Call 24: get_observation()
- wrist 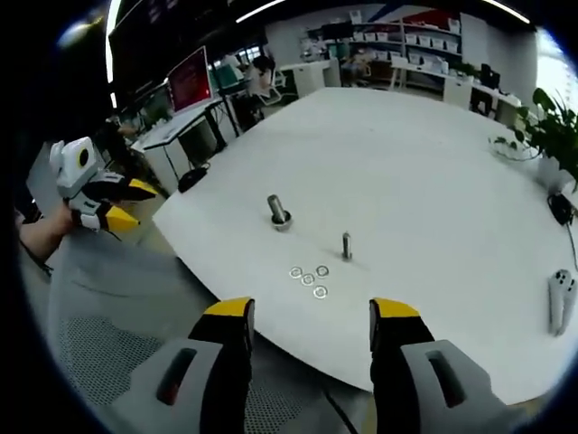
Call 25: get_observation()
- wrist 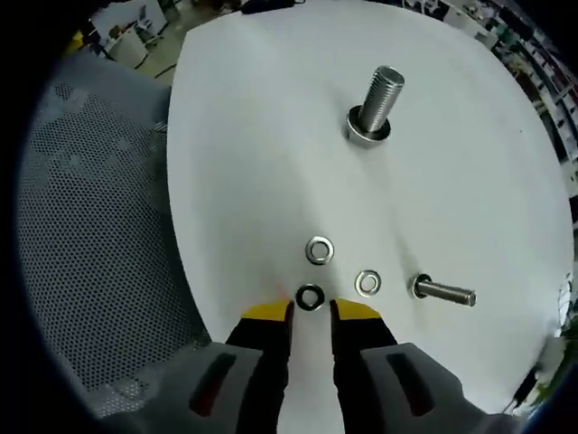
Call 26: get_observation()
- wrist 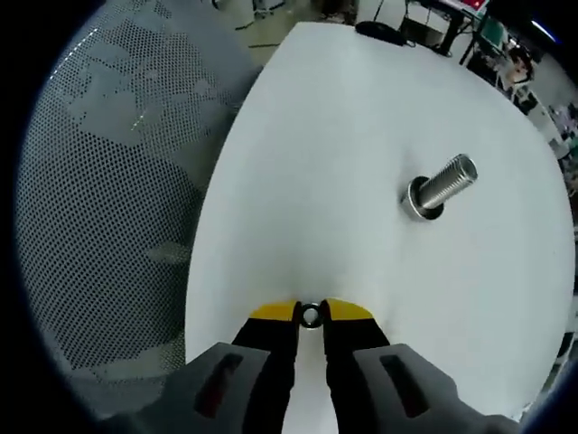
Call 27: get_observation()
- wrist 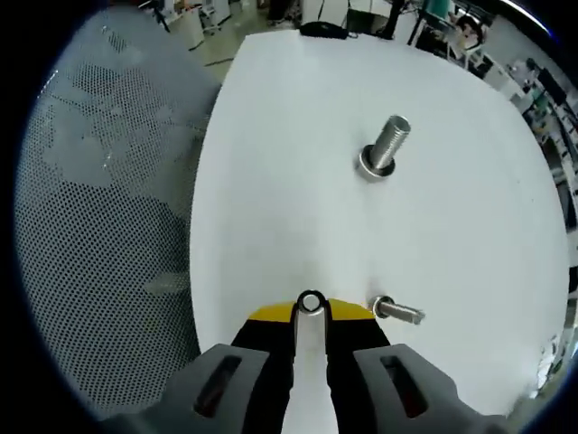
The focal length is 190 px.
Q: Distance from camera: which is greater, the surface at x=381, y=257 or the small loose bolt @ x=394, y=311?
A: the surface at x=381, y=257
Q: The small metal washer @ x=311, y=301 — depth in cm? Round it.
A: about 12 centimetres
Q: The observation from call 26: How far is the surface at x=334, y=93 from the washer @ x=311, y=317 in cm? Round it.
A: about 21 centimetres
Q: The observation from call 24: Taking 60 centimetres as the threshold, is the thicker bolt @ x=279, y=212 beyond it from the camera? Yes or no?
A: no
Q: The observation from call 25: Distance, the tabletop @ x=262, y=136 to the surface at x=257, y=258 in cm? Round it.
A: about 10 centimetres
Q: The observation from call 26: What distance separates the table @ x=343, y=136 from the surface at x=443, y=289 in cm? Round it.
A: about 16 centimetres
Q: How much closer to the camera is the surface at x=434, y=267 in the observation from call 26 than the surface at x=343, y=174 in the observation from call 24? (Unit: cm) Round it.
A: 28 centimetres
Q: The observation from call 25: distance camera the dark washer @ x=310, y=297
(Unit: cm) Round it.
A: about 12 centimetres
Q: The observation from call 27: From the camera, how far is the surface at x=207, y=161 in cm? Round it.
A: about 18 centimetres
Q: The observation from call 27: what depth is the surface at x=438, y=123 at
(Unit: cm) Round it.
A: about 21 centimetres
